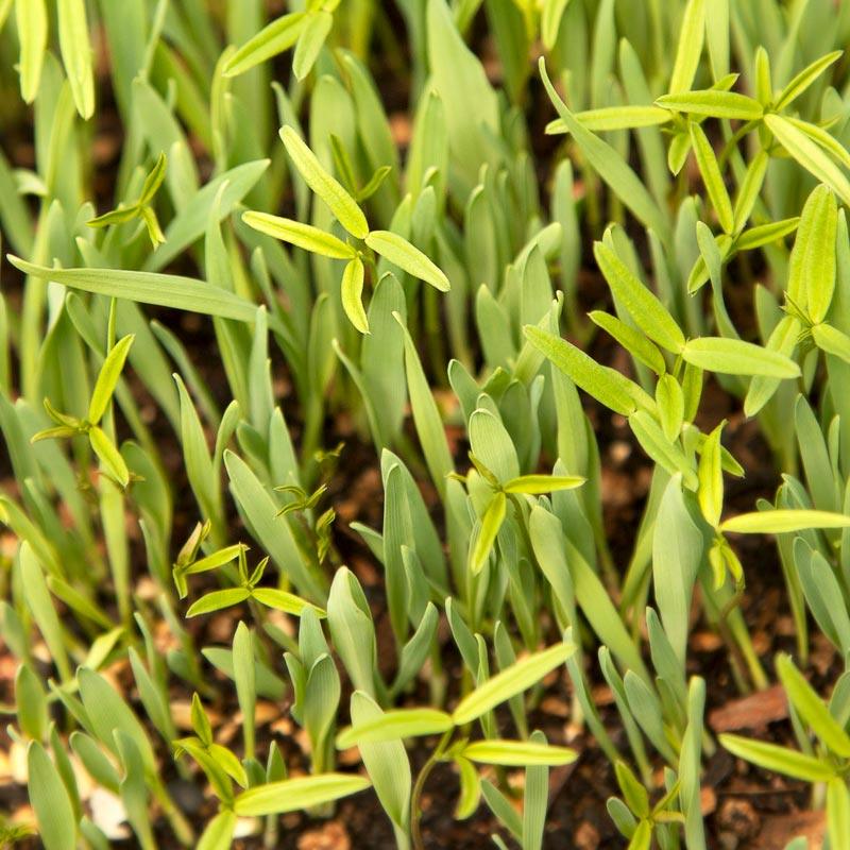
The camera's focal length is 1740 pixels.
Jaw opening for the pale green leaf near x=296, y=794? 0.5 cm
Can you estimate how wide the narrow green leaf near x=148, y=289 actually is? 0.5 cm
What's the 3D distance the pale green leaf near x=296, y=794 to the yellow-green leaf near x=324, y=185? 9.6 cm
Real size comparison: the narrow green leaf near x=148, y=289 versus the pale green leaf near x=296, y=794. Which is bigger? the narrow green leaf
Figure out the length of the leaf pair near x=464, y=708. 3.7 cm
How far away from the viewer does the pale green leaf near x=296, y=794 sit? 26.3 cm
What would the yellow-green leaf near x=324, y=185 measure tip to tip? 2.2 cm
